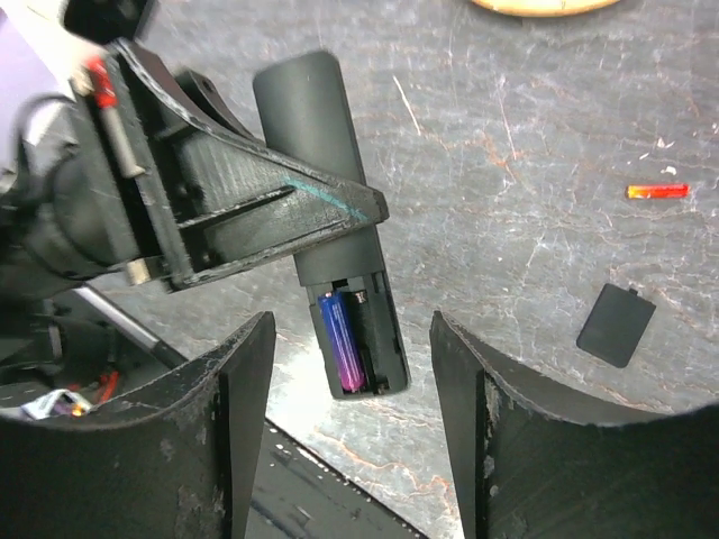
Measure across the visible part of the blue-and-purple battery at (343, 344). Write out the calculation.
Real size ≈ 4.4 cm
Endpoints: (328, 293), (357, 390)
Size in pixels = √((357 - 328)² + (390 - 293)²) = 101 px
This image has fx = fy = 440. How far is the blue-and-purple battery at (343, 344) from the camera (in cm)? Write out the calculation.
Depth = focal length · real size / size in pixels = 440 · 4.4 / 101 = 19.2 cm
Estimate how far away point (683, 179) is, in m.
0.352
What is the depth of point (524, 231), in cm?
36.9
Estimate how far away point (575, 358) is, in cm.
33.9
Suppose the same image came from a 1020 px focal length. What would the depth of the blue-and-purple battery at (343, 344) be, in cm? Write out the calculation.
Depth = focal length · real size / size in pixels = 1020 · 4.4 / 101 = 44.4 cm
